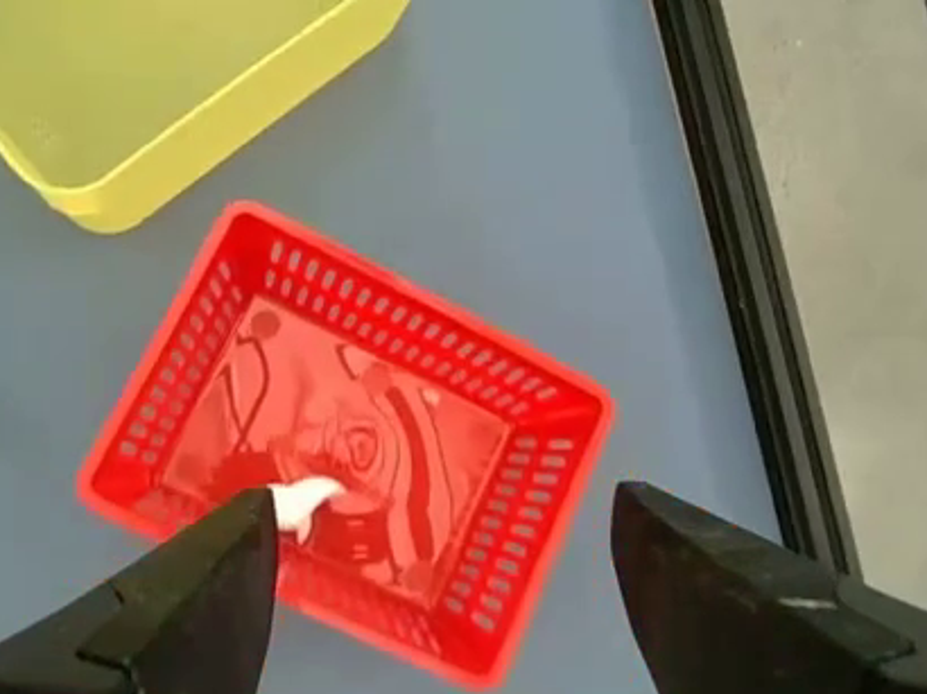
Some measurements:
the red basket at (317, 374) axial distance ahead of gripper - 18.8 cm
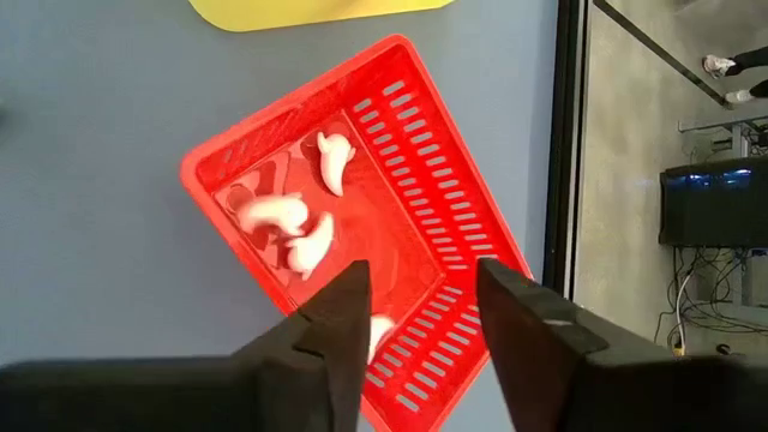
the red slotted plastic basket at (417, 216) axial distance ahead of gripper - 12.2 cm
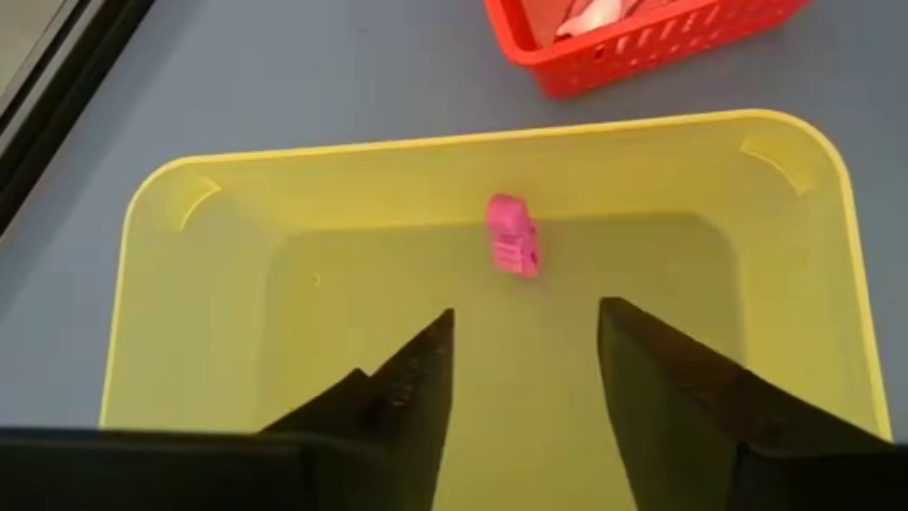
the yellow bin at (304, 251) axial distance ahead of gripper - 10.2 cm
